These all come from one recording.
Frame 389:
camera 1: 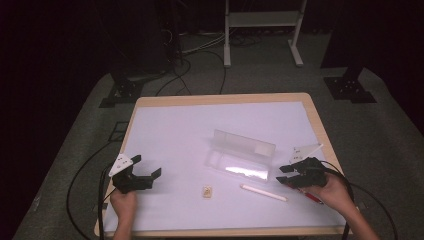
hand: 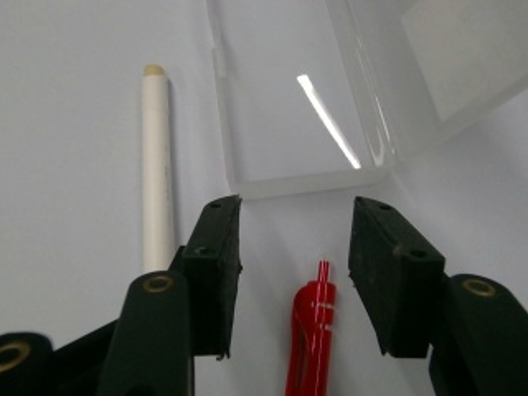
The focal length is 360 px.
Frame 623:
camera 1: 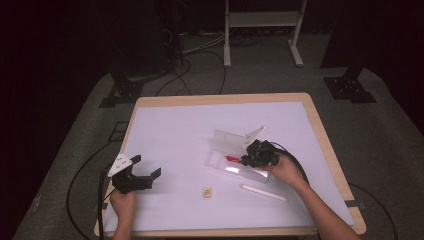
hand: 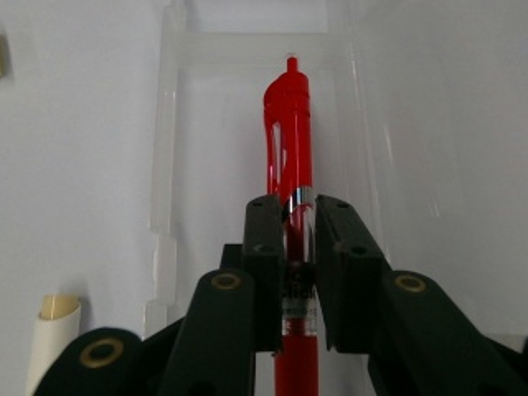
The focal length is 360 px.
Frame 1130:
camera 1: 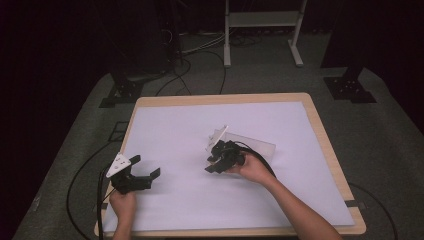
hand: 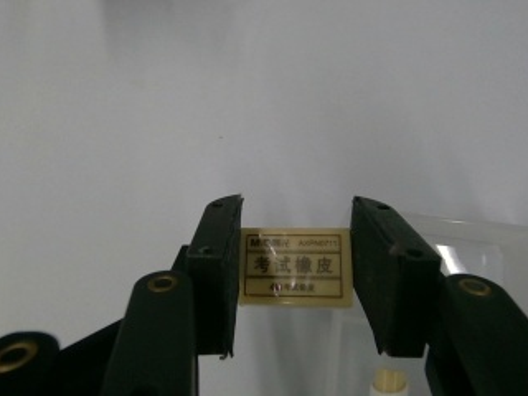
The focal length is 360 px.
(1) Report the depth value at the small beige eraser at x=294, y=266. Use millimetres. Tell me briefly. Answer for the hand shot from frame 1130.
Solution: Maybe 84 millimetres.
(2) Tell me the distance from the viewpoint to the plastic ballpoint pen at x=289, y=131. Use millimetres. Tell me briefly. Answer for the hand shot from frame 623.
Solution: About 101 millimetres from the camera.
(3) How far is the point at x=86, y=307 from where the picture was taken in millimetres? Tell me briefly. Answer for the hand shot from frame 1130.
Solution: Close to 149 millimetres.
